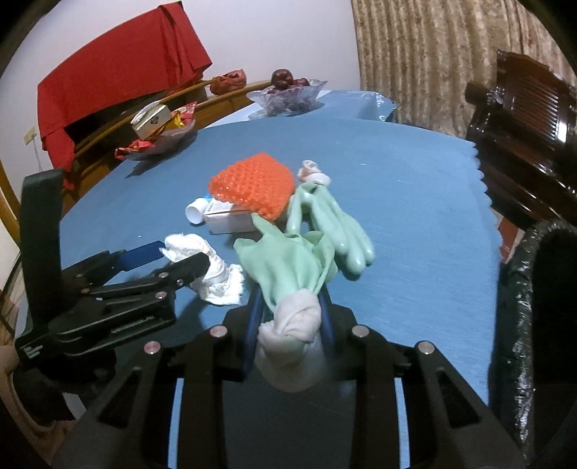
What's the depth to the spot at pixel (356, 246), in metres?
approximately 0.180 m
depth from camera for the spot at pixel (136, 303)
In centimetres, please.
approximately 9.6 cm
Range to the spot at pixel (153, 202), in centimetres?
approximately 36.4 cm
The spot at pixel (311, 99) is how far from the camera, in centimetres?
approximately 59.5 cm
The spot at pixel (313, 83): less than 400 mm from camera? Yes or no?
no
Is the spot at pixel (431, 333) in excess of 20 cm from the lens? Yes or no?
no
